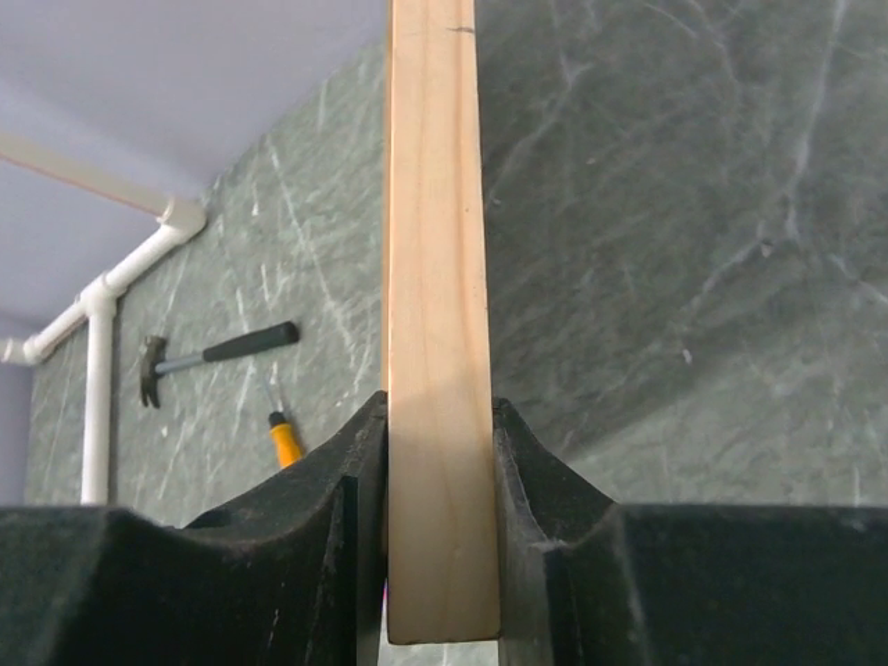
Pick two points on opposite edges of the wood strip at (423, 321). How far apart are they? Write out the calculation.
Actual size: about 2.1 cm
Opposite edges: (385, 322), (486, 320)
Size in pixels = sqrt((486 - 385)^2 + (322 - 320)^2) = 101 px
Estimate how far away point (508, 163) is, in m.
0.454
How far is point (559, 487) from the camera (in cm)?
8.6
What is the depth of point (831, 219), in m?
0.320
